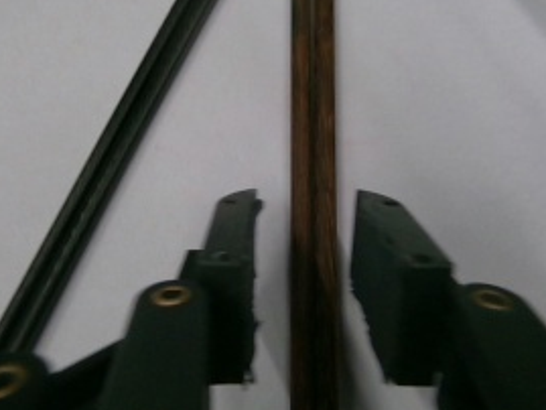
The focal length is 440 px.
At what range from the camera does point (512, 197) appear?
12.1 centimetres

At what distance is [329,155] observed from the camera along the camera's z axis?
127 millimetres

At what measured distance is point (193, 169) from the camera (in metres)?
0.128

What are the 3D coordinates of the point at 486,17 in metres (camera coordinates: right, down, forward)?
(0.069, -0.061, 0.143)

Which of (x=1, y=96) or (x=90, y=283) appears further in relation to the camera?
(x=1, y=96)

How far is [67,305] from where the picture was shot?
0.115 m

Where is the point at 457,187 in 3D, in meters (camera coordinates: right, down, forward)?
(0.051, -0.005, 0.123)

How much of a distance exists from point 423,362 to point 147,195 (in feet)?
0.280

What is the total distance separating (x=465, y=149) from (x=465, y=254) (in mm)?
31

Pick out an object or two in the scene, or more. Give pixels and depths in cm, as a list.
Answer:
- black chopsticks (126, 143): 12.8 cm
- brown wooden chopsticks (313, 102): 13.4 cm

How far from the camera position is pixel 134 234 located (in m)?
0.121

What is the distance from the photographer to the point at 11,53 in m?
0.146

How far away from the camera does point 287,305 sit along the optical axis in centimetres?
9.7

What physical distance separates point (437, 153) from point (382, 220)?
5.4 cm

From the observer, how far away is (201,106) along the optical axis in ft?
0.445

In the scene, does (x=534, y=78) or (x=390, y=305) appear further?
(x=534, y=78)

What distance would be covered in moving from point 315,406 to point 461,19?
12.6 centimetres

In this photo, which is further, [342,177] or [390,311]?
[342,177]
